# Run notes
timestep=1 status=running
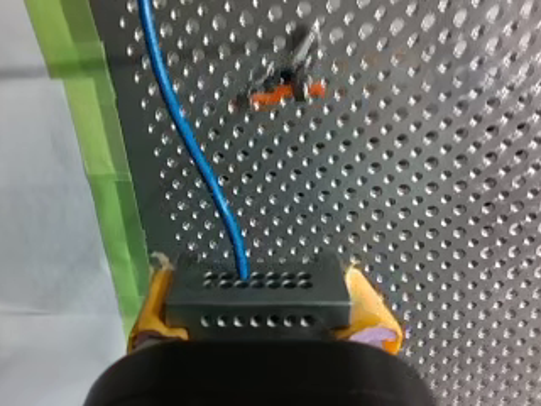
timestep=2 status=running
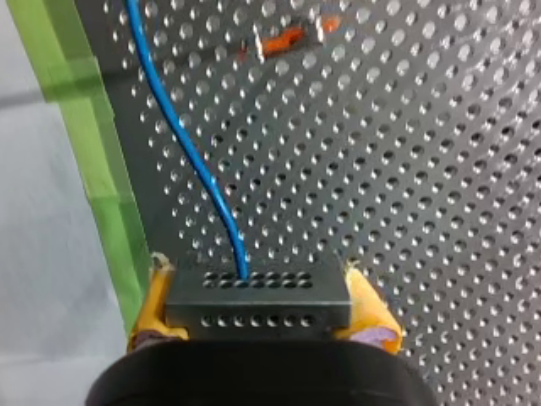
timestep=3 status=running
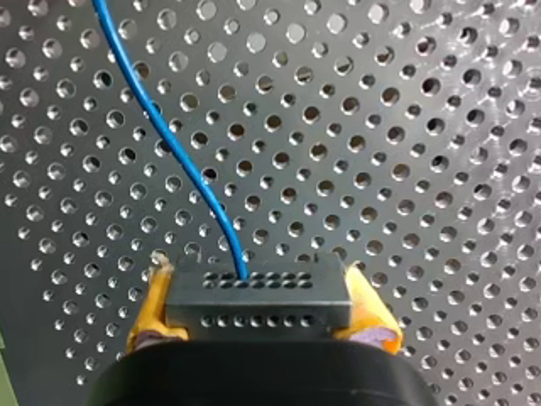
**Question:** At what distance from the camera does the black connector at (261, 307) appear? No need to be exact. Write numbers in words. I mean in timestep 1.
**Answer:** Twelve centimetres.

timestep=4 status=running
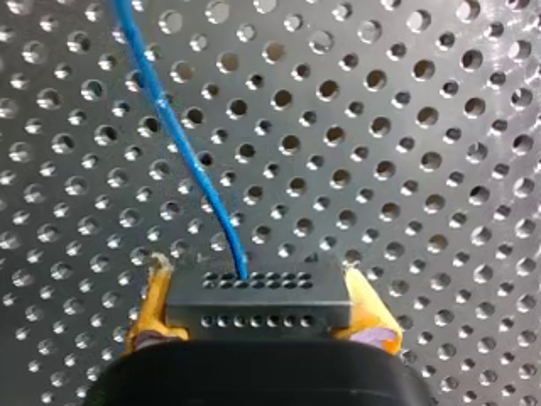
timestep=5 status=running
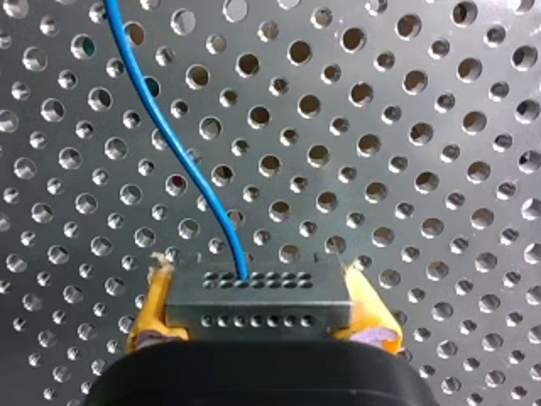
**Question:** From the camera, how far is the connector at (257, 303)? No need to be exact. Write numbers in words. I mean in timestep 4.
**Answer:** Twelve centimetres.

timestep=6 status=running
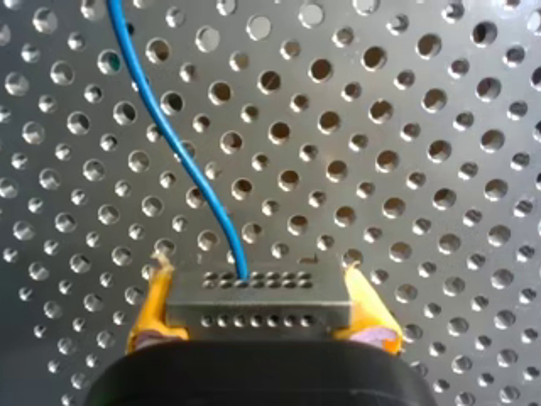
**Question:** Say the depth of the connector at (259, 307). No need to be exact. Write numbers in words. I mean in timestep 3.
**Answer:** Twelve centimetres.

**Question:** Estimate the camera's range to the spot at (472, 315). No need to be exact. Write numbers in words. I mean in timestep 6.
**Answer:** Twenty-three centimetres.

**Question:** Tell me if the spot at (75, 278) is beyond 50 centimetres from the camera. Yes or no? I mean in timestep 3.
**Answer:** No.

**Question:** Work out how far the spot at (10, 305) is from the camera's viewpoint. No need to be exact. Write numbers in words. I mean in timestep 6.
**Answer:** Twenty-four centimetres.

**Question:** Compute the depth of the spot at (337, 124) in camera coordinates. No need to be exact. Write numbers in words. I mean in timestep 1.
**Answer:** Thirty-eight centimetres.

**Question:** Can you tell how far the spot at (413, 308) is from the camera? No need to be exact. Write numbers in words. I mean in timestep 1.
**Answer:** Forty-four centimetres.

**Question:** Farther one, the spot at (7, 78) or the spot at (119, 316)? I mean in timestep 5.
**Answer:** The spot at (119, 316).

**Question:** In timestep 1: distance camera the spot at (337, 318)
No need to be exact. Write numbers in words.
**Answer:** Twelve centimetres.

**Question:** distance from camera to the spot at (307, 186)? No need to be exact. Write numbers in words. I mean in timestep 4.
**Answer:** Twenty-four centimetres.

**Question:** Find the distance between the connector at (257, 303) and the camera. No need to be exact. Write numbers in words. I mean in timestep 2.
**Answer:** Twelve centimetres.

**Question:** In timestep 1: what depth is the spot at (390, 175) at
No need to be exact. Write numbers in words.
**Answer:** Forty centimetres.

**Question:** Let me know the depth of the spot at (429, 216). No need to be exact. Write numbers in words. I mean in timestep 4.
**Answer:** Twenty-four centimetres.

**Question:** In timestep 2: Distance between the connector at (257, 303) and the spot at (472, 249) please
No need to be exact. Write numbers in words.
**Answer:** Thirty-two centimetres.

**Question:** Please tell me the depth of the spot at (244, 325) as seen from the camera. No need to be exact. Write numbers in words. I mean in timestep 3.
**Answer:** Twelve centimetres.

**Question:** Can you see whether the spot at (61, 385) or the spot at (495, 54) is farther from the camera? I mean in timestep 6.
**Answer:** The spot at (61, 385).

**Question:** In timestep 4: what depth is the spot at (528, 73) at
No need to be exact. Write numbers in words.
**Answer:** Twenty-two centimetres.

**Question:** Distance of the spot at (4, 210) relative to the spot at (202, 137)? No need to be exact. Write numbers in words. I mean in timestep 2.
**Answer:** Nineteen centimetres.

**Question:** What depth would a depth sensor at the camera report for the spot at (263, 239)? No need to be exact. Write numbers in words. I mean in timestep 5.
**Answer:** Twenty-two centimetres.

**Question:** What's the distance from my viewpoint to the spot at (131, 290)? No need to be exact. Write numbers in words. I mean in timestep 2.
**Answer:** Forty-four centimetres.

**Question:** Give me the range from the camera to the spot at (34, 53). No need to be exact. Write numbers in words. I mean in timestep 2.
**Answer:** Thirty-eight centimetres.

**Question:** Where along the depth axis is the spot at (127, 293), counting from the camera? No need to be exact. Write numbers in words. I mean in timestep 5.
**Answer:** Twenty-three centimetres.

